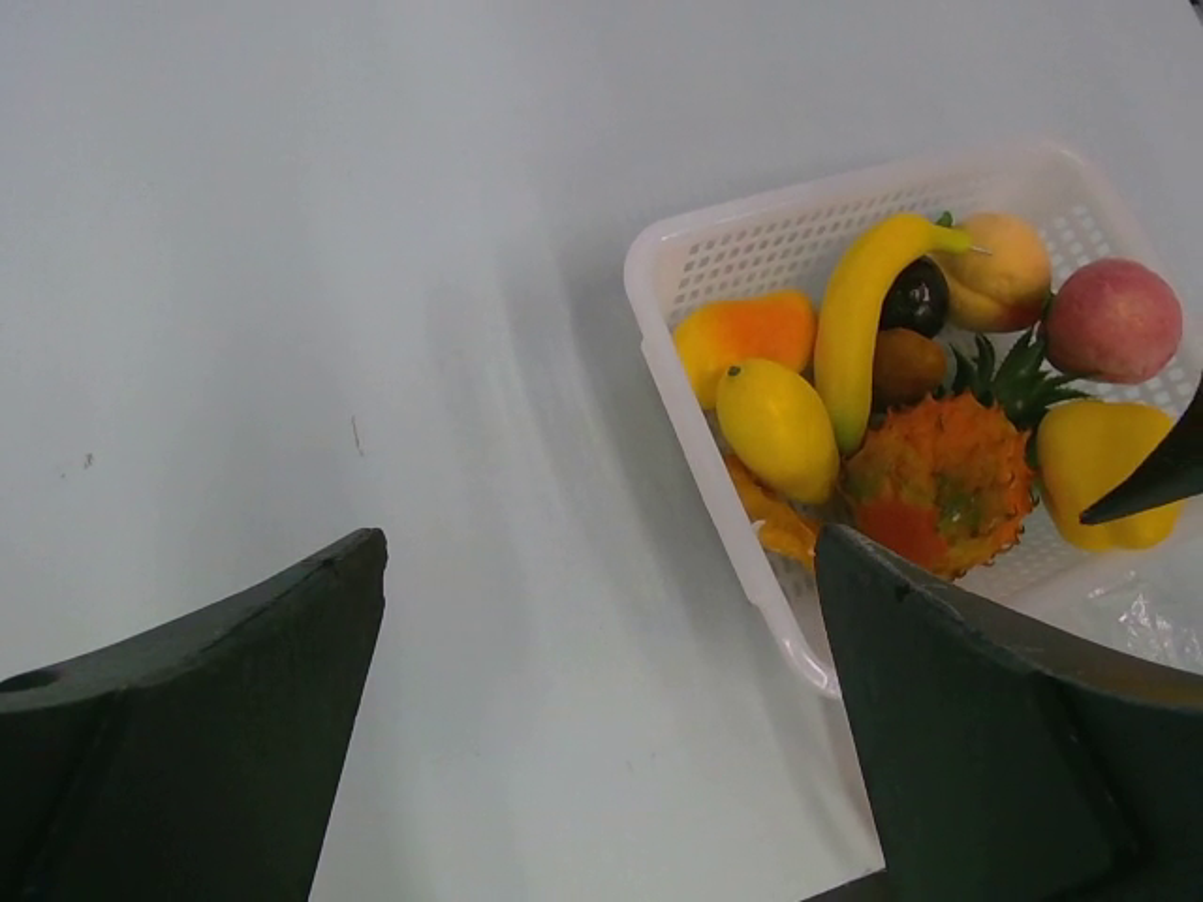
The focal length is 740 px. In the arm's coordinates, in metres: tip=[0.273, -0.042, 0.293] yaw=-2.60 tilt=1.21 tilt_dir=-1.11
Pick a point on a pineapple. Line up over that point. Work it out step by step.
Pineapple: at (937, 483)
Spot straight below the gripper: (505, 646)
Offset right in the image ~ 0.217 m
Offset up in the image ~ 0.078 m
Image right, in the arm's axes = (cos(yaw), sin(yaw)) = (cos(-2.60), sin(-2.60)) = (-0.857, -0.516)
Image up, in the arm's axes = (-sin(yaw), cos(yaw)) = (0.516, -0.857)
Move = offset right * image right + offset up * image up = 0.217 * (-0.857, -0.516) + 0.078 * (0.516, -0.857) = (-0.146, -0.179) m
Goal = tip + move = (0.273, -0.042) + (-0.146, -0.179) = (0.127, -0.221) m
Length of the move = sqrt((-0.146)**2 + (-0.179)**2) = 0.231 m
Lined up before moving (within 0.02 m)? 0.231 >= 0.02, so no
